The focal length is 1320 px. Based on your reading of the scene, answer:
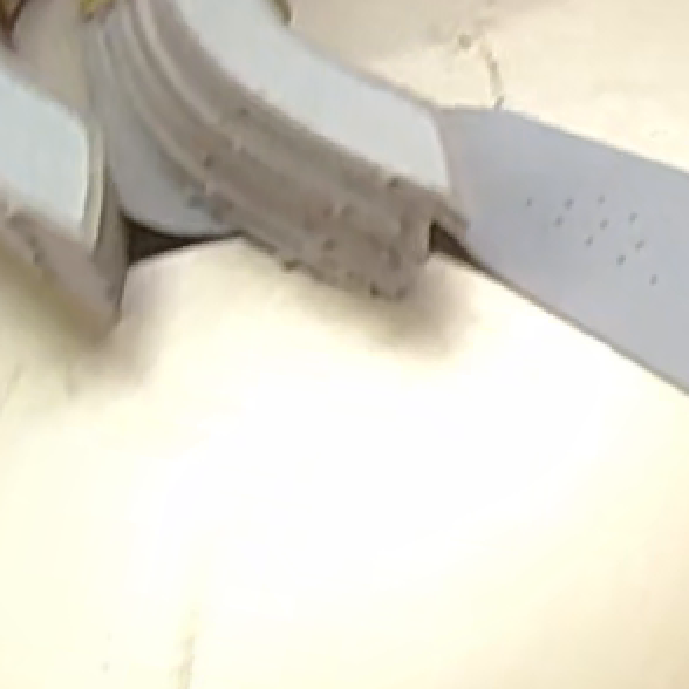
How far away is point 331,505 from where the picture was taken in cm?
28.5

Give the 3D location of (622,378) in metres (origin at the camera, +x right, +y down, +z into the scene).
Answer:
(0.062, 0.008, 0.291)

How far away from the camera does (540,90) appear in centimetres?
32.9

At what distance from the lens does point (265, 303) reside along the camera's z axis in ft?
0.995

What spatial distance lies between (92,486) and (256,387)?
40 millimetres

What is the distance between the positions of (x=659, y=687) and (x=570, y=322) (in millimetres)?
83

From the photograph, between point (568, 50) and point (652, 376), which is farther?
point (568, 50)

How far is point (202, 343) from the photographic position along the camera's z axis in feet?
0.983

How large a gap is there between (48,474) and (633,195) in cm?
14.8

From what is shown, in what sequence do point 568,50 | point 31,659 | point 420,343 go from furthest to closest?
point 568,50, point 420,343, point 31,659

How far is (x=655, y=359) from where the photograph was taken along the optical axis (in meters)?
0.292

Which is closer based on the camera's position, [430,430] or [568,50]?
[430,430]

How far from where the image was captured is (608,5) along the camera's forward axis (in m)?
0.344

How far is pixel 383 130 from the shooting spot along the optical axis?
280 mm

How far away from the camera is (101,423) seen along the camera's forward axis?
0.290 m

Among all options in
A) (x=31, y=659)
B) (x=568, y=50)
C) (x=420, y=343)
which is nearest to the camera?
(x=31, y=659)

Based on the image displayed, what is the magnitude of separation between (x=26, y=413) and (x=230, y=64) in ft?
0.284

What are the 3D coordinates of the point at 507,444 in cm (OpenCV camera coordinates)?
(3.6, 2.2, 28.8)

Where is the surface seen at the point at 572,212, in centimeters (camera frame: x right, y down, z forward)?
(5.5, -3.2, 31.2)

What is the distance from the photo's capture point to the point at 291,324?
30.0 centimetres

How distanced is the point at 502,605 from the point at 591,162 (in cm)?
11.1

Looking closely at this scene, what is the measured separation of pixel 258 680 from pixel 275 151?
112 mm

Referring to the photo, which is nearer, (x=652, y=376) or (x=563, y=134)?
(x=652, y=376)
